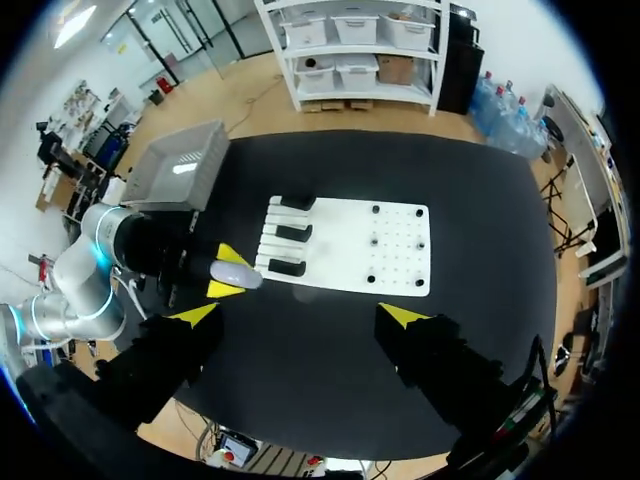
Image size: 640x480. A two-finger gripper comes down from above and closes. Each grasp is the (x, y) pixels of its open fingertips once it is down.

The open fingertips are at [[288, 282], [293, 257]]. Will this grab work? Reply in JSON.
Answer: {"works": true}

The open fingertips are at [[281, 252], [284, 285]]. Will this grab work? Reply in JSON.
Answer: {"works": true}

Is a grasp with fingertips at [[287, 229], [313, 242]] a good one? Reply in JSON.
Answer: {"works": false, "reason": "finger_hits_object"}

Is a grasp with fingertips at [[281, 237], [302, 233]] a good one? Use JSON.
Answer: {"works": false, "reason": "too_narrow"}

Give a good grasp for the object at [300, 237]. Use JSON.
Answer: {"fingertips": [[294, 247], [298, 224]]}

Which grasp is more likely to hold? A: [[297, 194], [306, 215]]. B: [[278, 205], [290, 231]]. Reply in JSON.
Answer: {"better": "A", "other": "slips"}

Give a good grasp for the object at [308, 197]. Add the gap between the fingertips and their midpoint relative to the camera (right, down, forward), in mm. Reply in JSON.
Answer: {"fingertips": [[278, 202], [323, 205]], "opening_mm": 85, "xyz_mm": [-13, -53, 377]}

